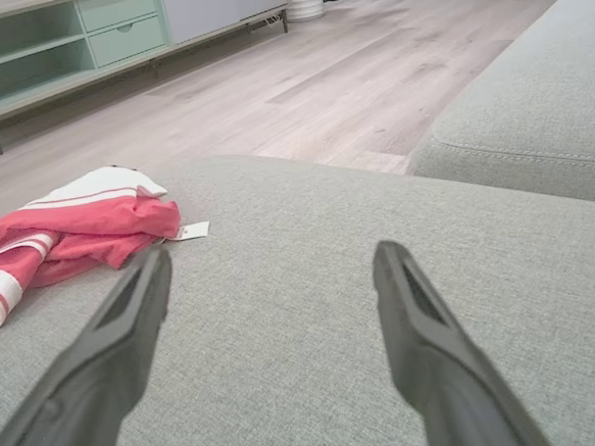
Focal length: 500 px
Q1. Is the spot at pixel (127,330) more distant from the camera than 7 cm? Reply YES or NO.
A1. YES.

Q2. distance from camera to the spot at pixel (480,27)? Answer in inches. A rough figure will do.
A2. About 99 in.

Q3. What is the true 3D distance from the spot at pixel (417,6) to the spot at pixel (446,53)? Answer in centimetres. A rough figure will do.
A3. About 132 cm.

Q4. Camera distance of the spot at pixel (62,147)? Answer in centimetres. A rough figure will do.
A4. About 186 cm.

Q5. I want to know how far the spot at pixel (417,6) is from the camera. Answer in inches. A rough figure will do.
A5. About 130 in.

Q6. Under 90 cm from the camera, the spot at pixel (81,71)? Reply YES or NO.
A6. NO.

